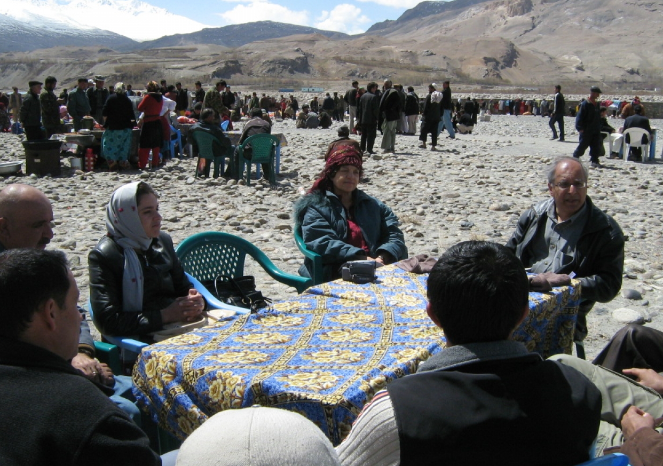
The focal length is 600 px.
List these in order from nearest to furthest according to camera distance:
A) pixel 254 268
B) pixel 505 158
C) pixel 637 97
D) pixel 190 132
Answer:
pixel 254 268 → pixel 190 132 → pixel 505 158 → pixel 637 97

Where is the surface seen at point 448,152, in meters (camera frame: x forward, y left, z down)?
(15.06, -2.93, -2.01)

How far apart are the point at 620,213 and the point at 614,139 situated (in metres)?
7.34

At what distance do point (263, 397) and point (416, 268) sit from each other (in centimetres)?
177

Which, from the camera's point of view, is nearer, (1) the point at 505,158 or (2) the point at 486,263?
(2) the point at 486,263

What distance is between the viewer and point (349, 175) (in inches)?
171

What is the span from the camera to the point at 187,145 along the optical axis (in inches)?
541

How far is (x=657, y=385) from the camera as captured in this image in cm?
271

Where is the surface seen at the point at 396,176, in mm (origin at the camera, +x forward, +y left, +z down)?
(11211, -1215, -1050)

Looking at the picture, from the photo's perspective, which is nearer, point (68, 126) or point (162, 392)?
point (162, 392)

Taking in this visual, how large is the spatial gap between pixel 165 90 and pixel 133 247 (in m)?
17.2

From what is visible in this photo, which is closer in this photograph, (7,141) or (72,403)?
(72,403)

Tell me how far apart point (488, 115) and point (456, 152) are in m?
19.3

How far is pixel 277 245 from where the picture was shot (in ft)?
22.4

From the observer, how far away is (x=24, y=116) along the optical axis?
40.3 ft

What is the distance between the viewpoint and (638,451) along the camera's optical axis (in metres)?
2.14

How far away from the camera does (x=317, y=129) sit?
77.0ft

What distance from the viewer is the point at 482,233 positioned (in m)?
7.30

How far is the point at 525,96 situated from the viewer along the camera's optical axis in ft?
198

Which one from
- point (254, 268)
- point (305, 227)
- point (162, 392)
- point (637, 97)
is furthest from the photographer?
point (637, 97)

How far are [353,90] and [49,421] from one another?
19.5 metres

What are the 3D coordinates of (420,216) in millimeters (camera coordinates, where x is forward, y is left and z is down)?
(8125, -1213, -224)

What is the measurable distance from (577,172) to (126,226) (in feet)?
8.62
